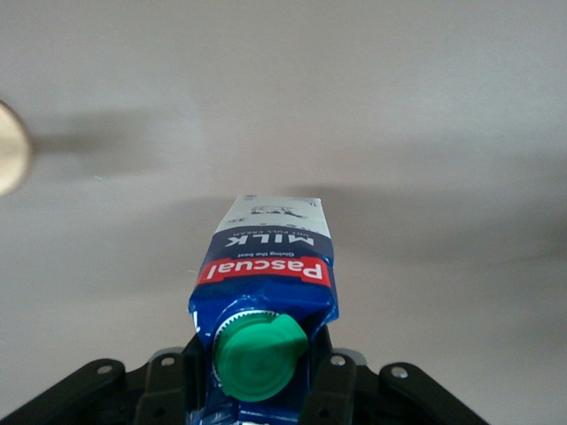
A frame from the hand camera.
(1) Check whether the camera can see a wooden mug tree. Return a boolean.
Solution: false
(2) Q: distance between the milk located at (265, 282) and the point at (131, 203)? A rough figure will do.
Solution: 351 mm
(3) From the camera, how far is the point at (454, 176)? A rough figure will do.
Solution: 426 mm
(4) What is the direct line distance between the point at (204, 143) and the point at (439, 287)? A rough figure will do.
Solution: 358 mm
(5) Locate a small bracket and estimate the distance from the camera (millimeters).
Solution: No small bracket in view, so I can't say.
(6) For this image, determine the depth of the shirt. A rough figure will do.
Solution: The camera can't see the shirt from here.
